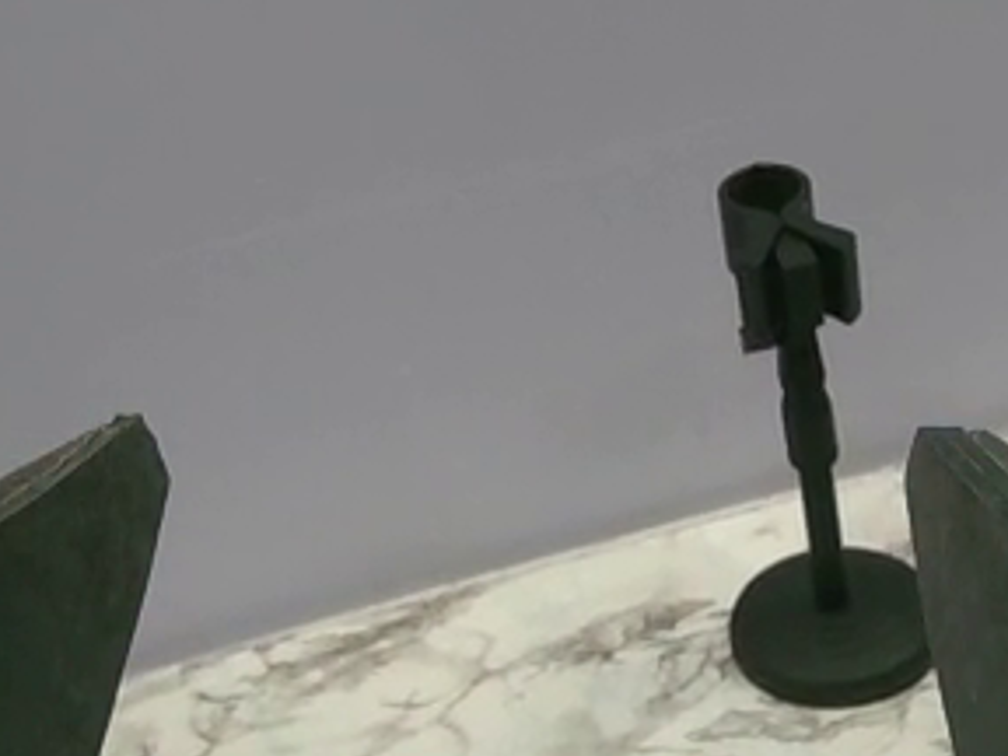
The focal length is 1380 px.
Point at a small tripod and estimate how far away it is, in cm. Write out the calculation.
Location: (827, 628)
Opposite edges: (747, 171), (840, 705)
Size in pixels = √((840 − 747)² + (705 − 171)²) = 542 px
True size ≈ 26.1 cm
Depth = focal length × true size ÷ size in pixels = 1380 × 26.1 ÷ 542 = 66.5 cm
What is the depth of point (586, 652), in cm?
73.0
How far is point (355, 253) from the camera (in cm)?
71.9
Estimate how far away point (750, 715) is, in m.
0.670
